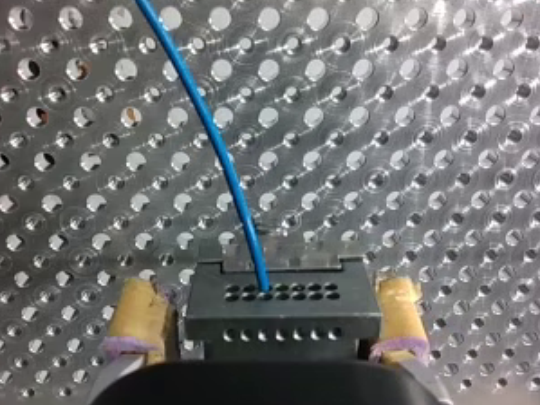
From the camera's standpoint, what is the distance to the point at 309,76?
23.2 cm

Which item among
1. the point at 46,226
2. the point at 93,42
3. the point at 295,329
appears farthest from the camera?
the point at 46,226

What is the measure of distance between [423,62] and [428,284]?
0.109 metres

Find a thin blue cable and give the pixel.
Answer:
(210, 125)

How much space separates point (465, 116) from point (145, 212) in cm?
14.9

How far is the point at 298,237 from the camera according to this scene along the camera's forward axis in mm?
258

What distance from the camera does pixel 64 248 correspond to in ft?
0.839

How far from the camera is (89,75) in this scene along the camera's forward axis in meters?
0.227

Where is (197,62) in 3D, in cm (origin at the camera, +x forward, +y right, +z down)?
(22.7, -3.0, -5.8)

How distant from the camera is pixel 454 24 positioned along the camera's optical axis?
22.7 cm

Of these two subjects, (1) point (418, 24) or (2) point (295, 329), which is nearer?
(2) point (295, 329)

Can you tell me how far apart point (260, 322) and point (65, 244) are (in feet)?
0.546

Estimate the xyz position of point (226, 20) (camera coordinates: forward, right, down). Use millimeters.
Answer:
(222, -18, -73)

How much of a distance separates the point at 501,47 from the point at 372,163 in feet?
0.229

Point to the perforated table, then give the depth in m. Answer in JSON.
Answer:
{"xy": [510, 170], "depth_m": 0.252}

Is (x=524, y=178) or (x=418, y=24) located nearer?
(x=418, y=24)

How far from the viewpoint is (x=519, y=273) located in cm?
27.4

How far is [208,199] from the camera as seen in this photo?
0.250 m

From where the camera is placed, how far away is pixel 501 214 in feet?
0.854
